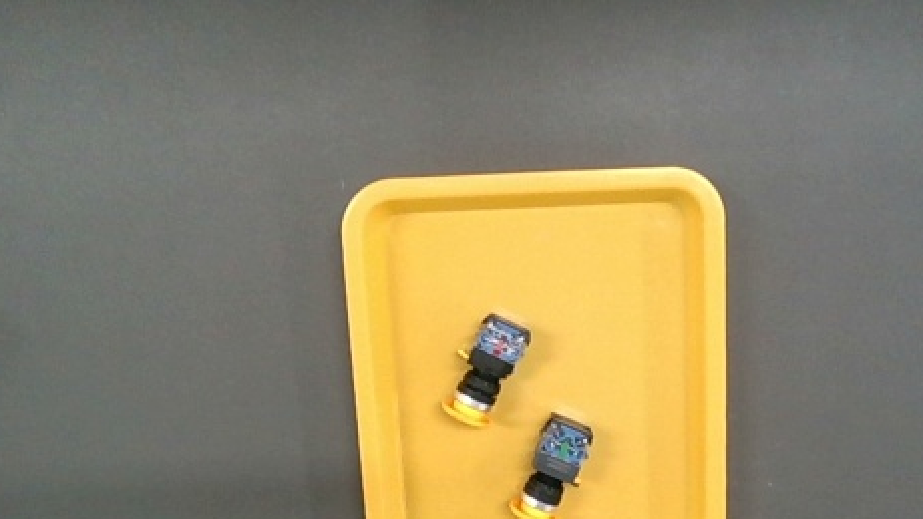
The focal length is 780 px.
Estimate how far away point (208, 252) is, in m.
0.57
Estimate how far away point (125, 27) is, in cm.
54.9
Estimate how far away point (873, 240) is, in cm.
56.2
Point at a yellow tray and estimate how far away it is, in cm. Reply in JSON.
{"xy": [602, 258], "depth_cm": 56.6}
